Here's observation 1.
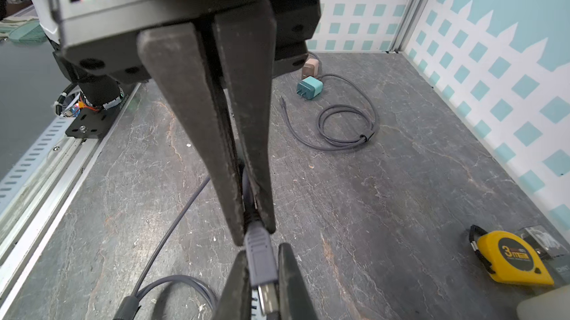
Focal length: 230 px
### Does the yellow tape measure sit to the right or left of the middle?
Right.

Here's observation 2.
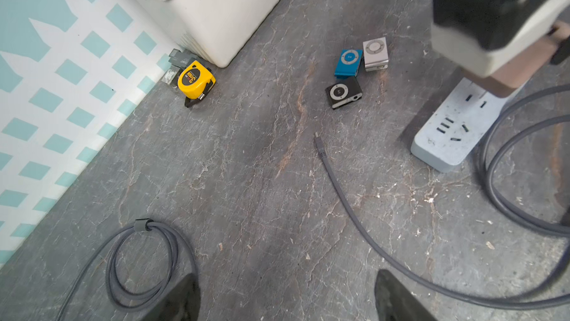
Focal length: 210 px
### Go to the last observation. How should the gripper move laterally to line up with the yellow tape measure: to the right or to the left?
Left.

